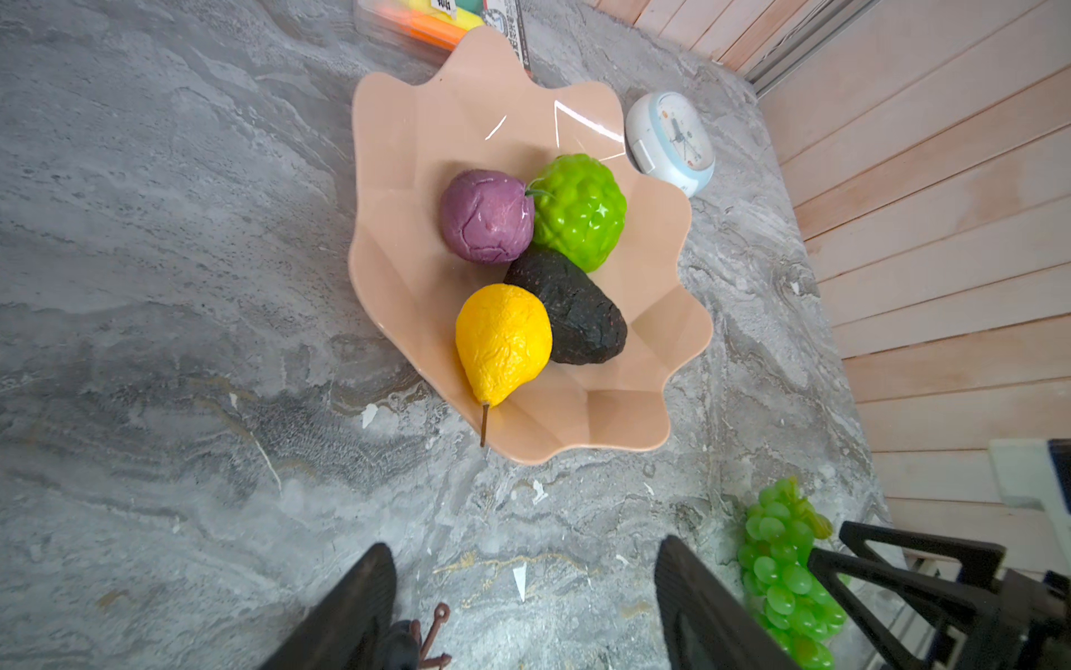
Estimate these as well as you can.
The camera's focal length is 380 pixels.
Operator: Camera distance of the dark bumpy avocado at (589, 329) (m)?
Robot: ~0.231m.
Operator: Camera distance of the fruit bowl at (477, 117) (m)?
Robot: ~0.247m.
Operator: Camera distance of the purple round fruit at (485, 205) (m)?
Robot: ~0.209m.
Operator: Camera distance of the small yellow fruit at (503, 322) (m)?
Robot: ~0.183m.
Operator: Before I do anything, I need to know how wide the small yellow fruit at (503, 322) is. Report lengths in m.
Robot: ~0.048m.
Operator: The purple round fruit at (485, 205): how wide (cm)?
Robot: ~5.5cm.
